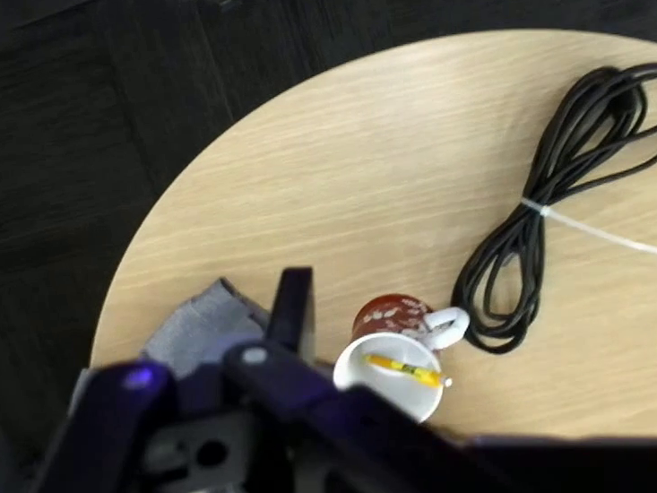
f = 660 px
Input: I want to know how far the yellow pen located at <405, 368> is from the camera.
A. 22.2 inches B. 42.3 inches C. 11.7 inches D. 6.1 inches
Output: A
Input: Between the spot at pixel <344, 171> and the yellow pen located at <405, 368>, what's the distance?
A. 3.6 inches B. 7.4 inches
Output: B
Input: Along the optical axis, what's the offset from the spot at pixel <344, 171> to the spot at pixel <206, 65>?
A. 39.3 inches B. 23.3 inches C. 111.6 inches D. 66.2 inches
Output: A
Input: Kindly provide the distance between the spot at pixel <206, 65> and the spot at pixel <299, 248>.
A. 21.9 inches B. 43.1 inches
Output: B
